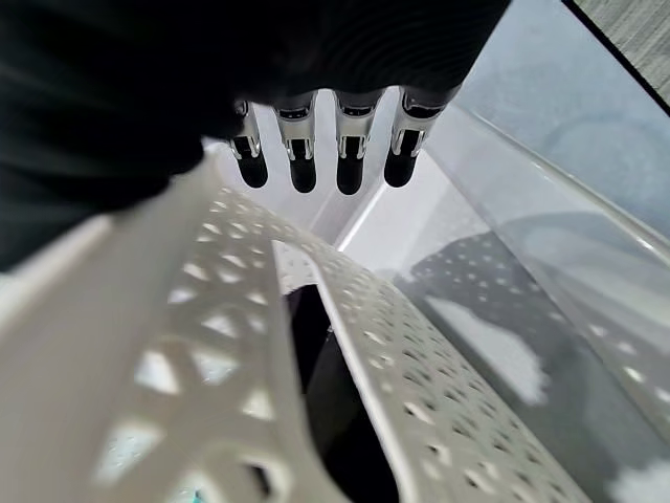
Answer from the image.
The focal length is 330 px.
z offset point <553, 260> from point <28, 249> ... 4 inches
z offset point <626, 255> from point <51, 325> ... 3 inches
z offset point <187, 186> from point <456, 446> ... 2 inches
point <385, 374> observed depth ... 3 inches
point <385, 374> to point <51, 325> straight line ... 3 inches
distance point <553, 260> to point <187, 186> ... 7 inches
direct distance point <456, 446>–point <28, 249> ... 4 inches
